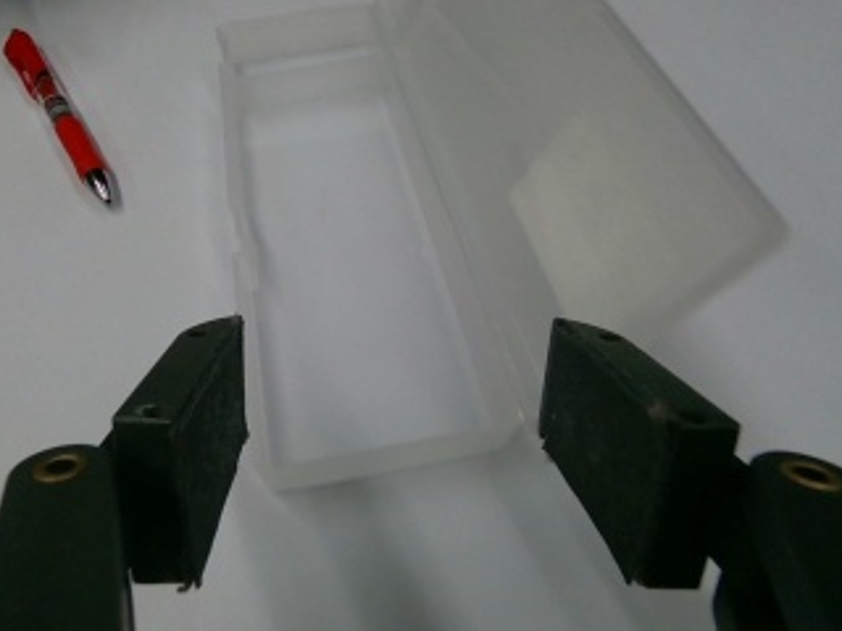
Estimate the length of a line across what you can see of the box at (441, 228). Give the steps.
Physical span ≈ 18.8 cm
Edges: (237, 258), (750, 185)
Span in the image = √((750 - 237)² + (258 - 185)²) = 518 px
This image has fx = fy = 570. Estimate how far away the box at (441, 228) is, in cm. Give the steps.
Depth = focal length × physical span / span in the image = 570 × 18.8 / 518 = 20.7 cm
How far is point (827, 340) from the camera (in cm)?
17.1
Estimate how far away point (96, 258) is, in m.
0.21
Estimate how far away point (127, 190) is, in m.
0.23
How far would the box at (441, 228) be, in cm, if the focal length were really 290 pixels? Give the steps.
Depth = focal length × physical span / span in the image = 290 × 18.8 / 518 = 10.5 cm
